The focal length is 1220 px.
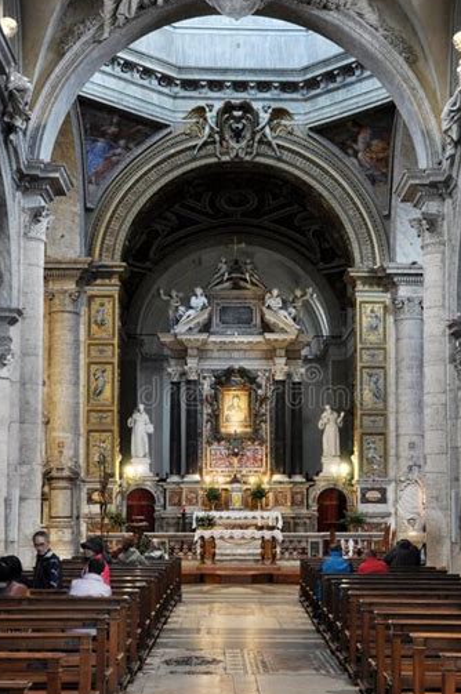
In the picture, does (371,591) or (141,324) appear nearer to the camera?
(371,591)

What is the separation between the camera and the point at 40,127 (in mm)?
19009

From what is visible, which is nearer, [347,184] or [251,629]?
[251,629]

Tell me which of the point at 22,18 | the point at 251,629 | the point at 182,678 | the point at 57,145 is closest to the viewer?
the point at 182,678

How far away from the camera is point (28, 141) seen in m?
18.7

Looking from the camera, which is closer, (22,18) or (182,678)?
(182,678)

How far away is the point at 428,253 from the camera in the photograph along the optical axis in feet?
62.9

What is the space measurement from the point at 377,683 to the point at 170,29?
976 inches

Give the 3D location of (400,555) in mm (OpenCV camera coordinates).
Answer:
(2297, 2809, 16257)

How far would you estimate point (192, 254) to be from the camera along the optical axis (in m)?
37.6

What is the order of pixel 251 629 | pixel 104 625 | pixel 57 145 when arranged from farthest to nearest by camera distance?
pixel 57 145 → pixel 251 629 → pixel 104 625

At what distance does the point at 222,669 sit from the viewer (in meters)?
11.3

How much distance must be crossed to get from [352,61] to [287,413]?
10.1 meters

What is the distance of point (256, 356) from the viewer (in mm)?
35001

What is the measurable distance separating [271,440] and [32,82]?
682 inches

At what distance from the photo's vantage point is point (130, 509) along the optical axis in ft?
108

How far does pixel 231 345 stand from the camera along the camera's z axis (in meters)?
34.8

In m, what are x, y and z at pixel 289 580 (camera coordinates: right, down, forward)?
(1.20, 4.76, 24.64)

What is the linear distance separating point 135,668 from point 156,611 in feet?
12.0

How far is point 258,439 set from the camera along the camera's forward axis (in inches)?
1357

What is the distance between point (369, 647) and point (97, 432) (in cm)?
2004

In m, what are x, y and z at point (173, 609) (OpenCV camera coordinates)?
(-0.86, 3.95, 18.22)

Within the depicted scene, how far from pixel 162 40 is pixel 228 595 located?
15817 mm
